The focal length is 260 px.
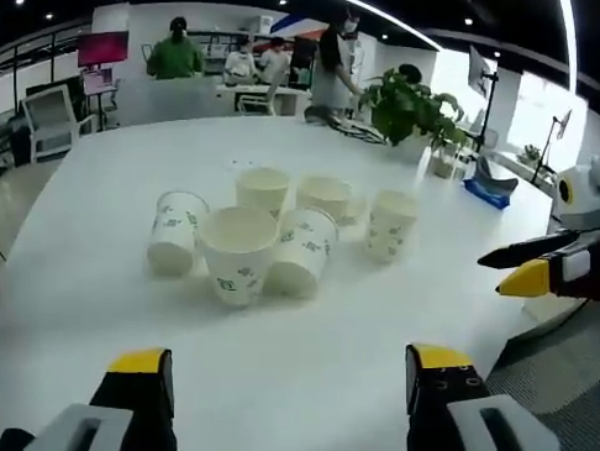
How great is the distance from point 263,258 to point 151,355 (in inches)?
5.64

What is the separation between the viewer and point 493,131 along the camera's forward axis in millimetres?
3408

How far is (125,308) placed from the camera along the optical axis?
0.217m

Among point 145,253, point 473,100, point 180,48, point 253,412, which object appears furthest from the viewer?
point 473,100

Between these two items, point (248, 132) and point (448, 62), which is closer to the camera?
point (248, 132)

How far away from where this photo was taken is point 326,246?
27.5 cm

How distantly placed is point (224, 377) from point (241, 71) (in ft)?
14.195

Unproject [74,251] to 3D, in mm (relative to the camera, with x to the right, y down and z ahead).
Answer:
(-313, 35, 260)

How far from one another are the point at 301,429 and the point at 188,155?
62.5 centimetres

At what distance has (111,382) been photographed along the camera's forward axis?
6.2 centimetres

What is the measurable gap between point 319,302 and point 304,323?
0.034 meters

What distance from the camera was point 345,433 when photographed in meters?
0.156

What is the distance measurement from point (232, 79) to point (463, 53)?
4697mm

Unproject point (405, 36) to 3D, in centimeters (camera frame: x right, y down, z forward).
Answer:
(243.3, -423.8, 435.1)

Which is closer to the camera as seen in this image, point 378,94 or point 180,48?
point 378,94

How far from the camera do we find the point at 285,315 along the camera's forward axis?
25.3 cm

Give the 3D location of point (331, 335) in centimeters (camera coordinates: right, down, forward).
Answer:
(3.2, 10.8, 23.9)

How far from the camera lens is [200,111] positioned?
245.4 cm

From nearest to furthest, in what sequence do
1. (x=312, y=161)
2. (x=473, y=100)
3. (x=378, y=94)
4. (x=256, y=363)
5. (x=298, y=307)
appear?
(x=256, y=363) → (x=298, y=307) → (x=312, y=161) → (x=378, y=94) → (x=473, y=100)

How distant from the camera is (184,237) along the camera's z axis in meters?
0.252

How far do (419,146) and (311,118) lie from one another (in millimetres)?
524

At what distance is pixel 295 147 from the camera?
0.743m

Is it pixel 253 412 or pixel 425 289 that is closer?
pixel 253 412
